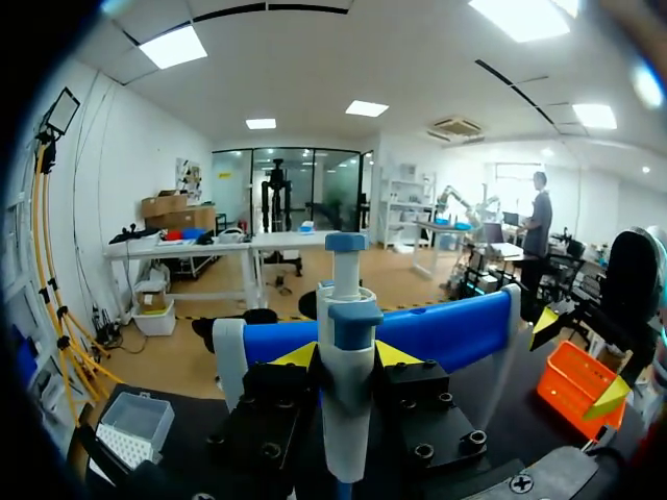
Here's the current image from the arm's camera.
Input: Going by depth from the camera, is point x=290, y=315 the nearer one relative to the pipette at x=344, y=345?
Output: No
Input: So which is further, point x=435, y=228 or point x=413, y=176?
Output: Point x=413, y=176
Input: If I'm looking through this camera, how far away is point x=336, y=134? Answer in m.
Output: 4.77 meters
Input: From point x=217, y=152, how far is point x=395, y=168? Answer in m.
Output: 4.52 meters
Input: Say the depth of point x=395, y=168. Answer in m.
Output: 4.37 meters
Input: How far does the camera sit from point x=517, y=196? Answer in m.
Output: 4.18 meters
